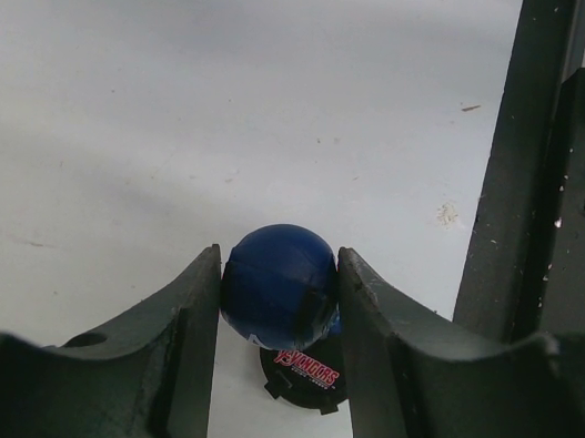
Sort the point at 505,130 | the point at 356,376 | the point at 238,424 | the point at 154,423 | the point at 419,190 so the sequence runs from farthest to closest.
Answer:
the point at 505,130, the point at 419,190, the point at 238,424, the point at 356,376, the point at 154,423

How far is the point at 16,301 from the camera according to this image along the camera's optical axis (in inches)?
8.80

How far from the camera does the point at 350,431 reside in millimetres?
215

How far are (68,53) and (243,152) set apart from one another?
0.12 meters

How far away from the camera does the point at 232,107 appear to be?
249 millimetres

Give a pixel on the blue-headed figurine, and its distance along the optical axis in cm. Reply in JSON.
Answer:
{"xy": [280, 305], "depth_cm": 13.5}

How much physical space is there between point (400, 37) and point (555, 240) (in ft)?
0.48

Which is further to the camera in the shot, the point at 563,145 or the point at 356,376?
the point at 563,145

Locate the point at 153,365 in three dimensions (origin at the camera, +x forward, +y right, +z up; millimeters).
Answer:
(72, -23, -24)

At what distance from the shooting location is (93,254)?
0.23m

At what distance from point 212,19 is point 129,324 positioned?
22.8 centimetres

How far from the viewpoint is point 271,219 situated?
0.776ft

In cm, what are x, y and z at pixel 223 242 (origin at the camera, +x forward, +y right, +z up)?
(23.3, -3.7, -1.2)

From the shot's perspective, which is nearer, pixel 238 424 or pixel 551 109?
pixel 238 424

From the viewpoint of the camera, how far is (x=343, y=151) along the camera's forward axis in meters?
0.25

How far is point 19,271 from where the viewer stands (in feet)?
0.74

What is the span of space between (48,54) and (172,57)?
0.246ft

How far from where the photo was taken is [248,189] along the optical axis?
24.0cm
